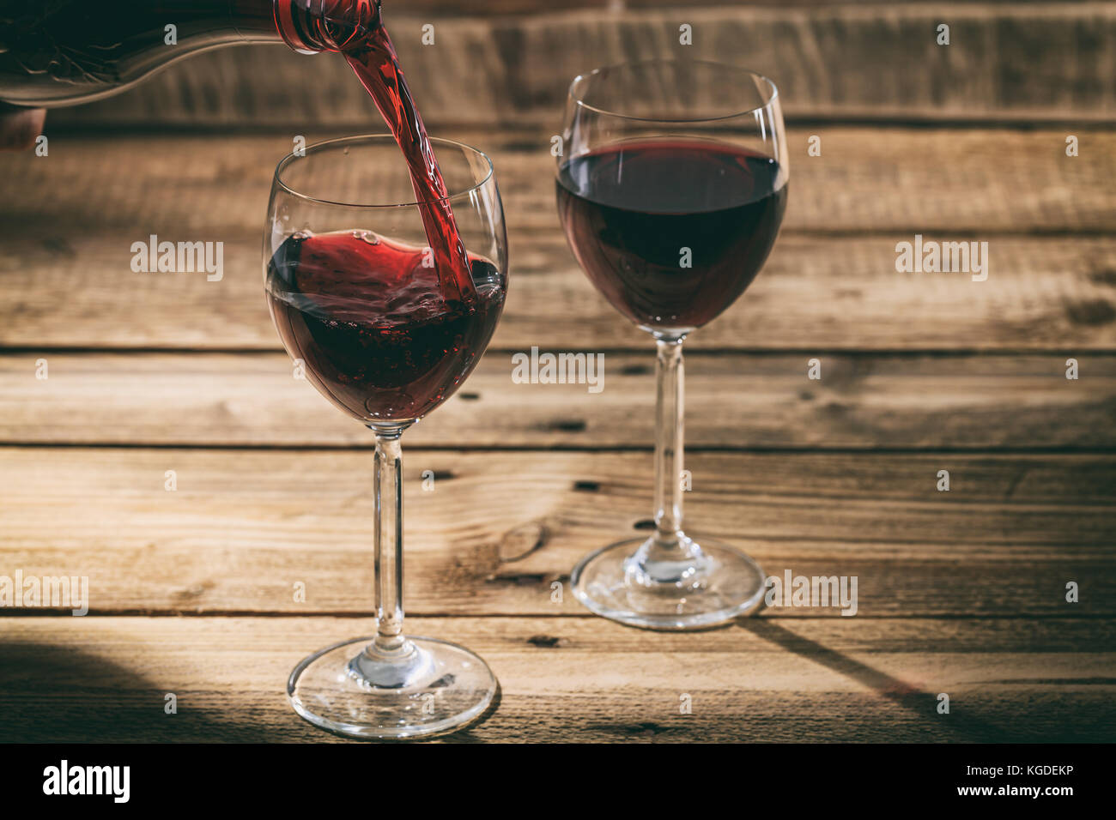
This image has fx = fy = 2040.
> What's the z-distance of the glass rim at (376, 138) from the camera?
It's 66.0 centimeters away.
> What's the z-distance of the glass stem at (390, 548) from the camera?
It's 66.8 centimeters away.
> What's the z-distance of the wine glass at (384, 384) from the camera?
It's 63.4 centimeters away.
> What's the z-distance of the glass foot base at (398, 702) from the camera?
It's 66.1 centimeters away.
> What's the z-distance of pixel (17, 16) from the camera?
It's 66.6 centimeters away.
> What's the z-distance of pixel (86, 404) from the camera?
It's 82.2 centimeters away.
